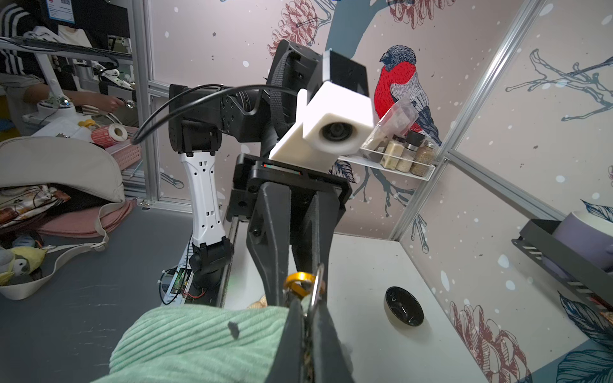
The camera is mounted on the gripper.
the surface at (490, 40) vs the surface at (52, 170) closest - the surface at (52, 170)
farther from camera (the surface at (215, 138) vs the surface at (401, 64)) - the surface at (401, 64)
the surface at (360, 175) to the surface at (215, 138) dist - 22.7 in
closer to camera (the surface at (360, 175) vs the surface at (301, 176)) - the surface at (301, 176)
the surface at (427, 301) range from camera - 29.4 in
3D dist the surface at (490, 40) to the surface at (427, 301) - 32.3 in
